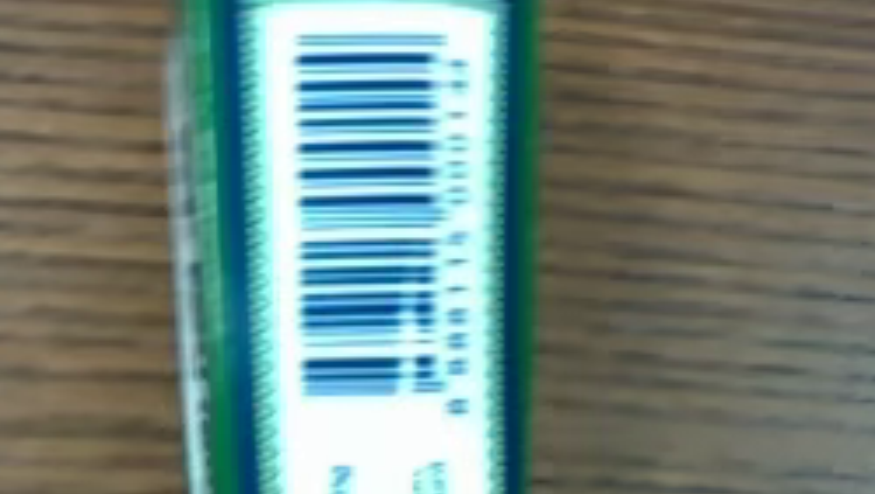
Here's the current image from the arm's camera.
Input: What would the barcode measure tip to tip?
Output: approx. 2.3 cm
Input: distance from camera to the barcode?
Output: approx. 7.1 cm
